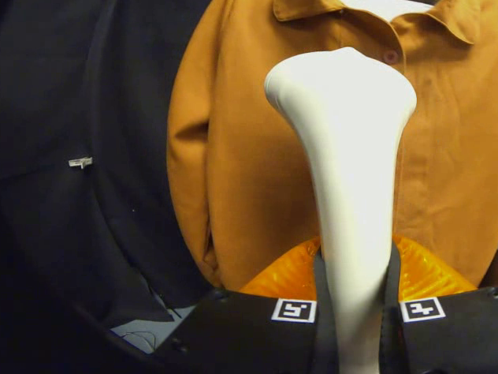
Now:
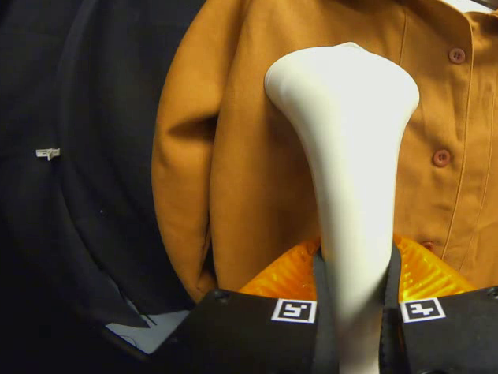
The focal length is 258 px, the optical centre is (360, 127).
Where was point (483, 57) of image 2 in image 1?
[418, 55]
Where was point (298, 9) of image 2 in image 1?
[256, 35]
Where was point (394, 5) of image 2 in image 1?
[331, 21]
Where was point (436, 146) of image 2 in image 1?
hidden
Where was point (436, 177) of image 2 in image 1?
hidden
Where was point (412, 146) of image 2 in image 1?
hidden
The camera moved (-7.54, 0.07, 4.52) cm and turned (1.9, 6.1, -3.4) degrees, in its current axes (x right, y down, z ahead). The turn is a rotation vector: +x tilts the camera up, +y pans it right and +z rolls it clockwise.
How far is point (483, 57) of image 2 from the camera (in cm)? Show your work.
Match in image 1: (418, 55)
Lens distortion: too large to triangulate
Depth by eye: about 20.8 cm
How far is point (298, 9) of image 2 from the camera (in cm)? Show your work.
Match in image 1: (256, 35)
Lens distortion: too large to triangulate
Depth by eye: about 18.0 cm
